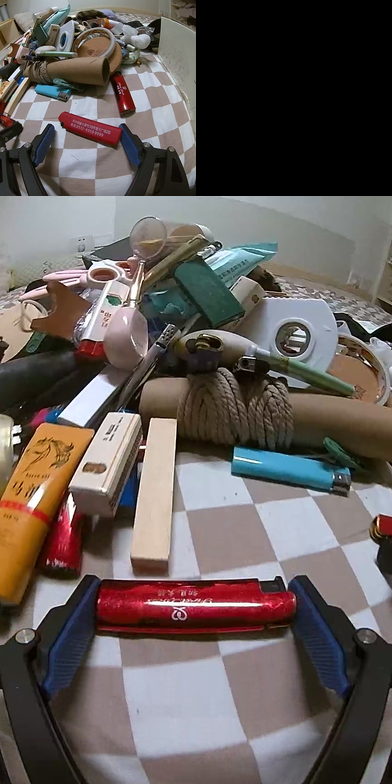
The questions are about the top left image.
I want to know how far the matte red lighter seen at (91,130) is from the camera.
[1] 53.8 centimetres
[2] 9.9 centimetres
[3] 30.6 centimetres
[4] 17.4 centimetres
2
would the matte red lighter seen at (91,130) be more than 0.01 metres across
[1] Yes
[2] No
1
